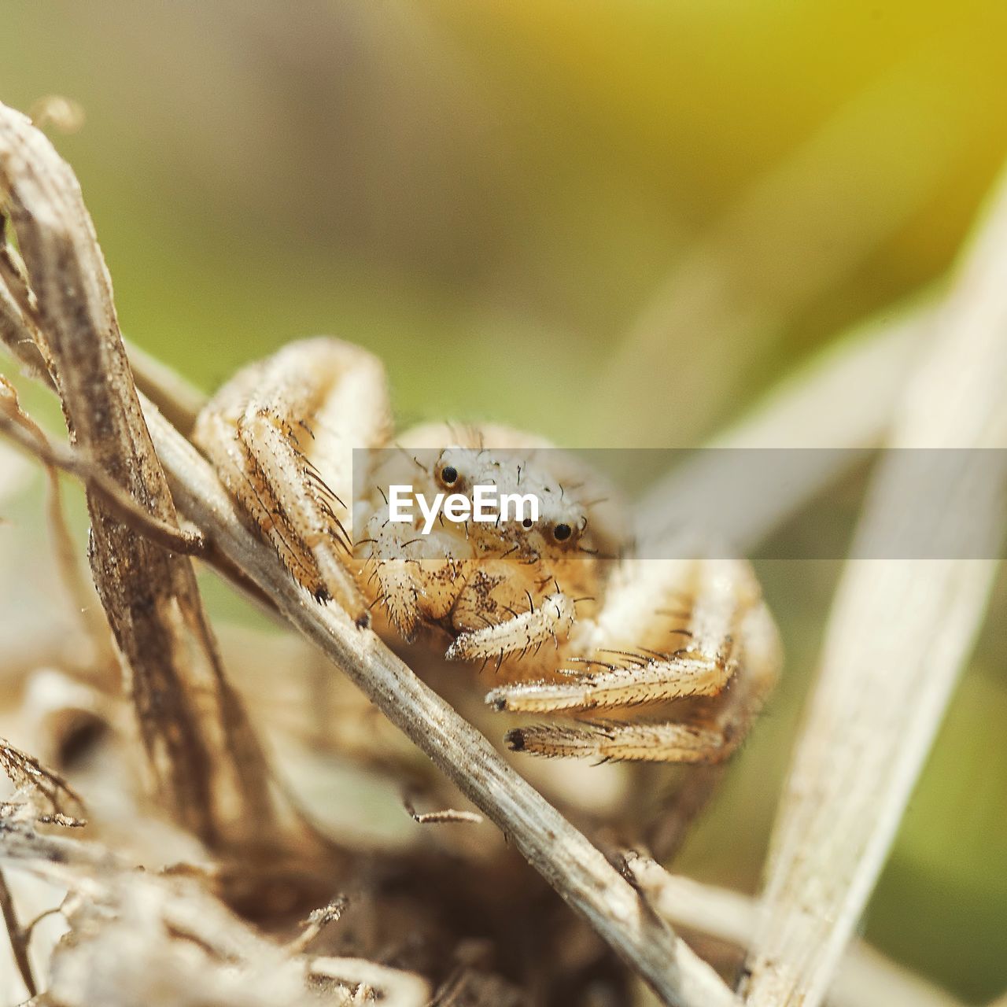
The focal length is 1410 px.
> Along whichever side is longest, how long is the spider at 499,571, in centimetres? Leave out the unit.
1.0
